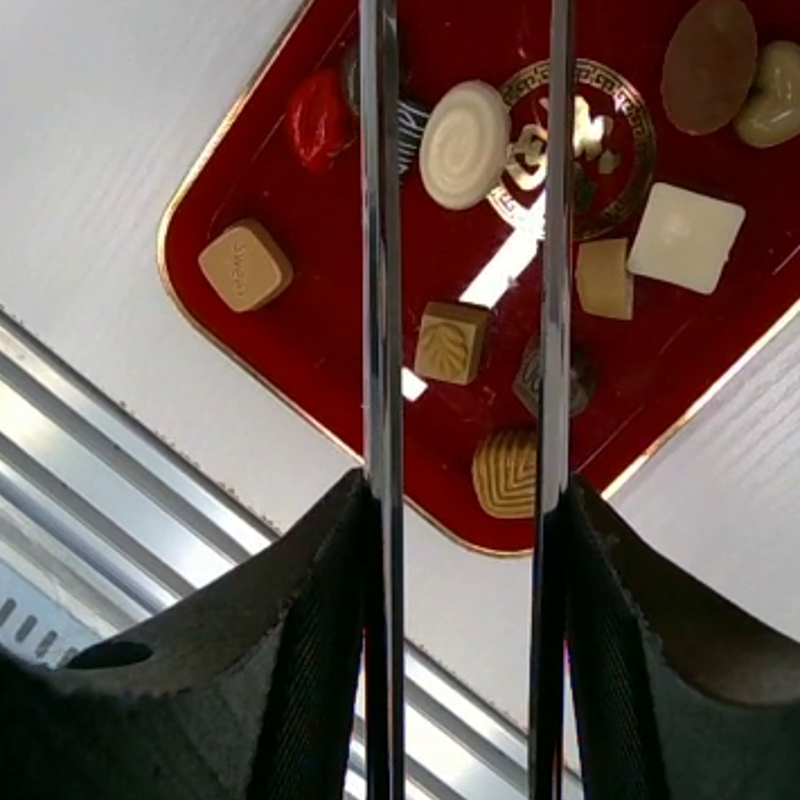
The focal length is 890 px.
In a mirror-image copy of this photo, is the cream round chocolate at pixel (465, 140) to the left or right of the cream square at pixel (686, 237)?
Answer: right
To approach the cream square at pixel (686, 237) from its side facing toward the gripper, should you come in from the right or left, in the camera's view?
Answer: left
